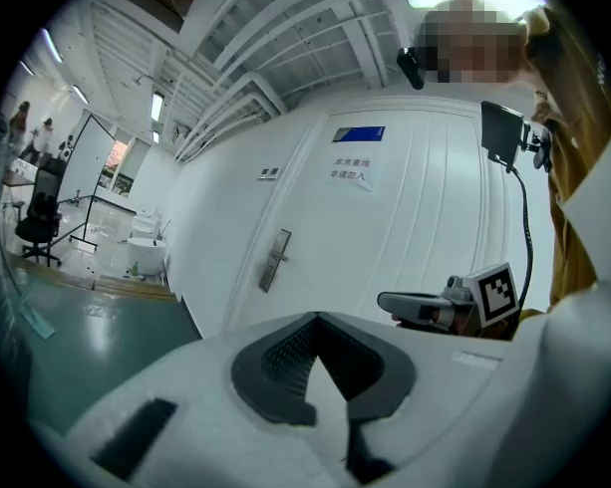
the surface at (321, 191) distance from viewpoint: 0.726 m
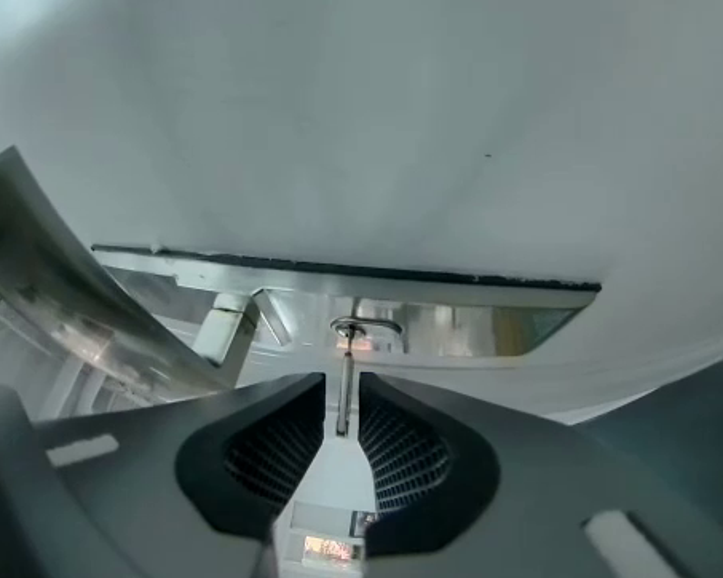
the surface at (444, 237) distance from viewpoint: 0.101 m
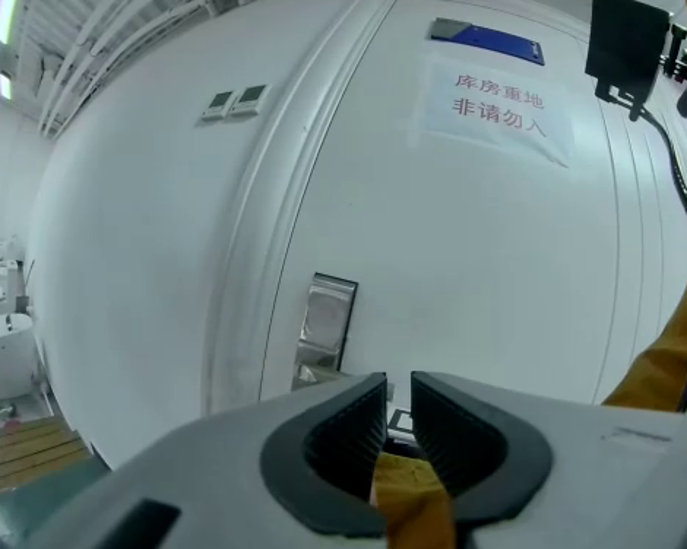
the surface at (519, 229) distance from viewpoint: 0.265 m
